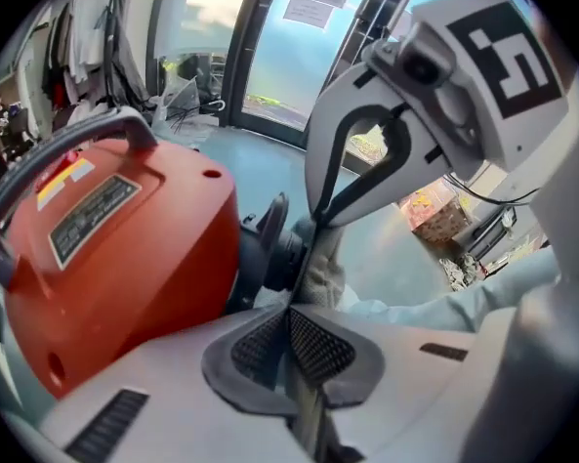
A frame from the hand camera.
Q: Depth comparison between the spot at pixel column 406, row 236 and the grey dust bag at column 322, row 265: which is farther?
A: the spot at pixel column 406, row 236
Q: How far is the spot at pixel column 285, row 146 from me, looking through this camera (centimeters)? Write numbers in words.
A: one hundred thirteen centimetres
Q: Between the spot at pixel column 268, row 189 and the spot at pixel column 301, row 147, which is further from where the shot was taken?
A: the spot at pixel column 301, row 147
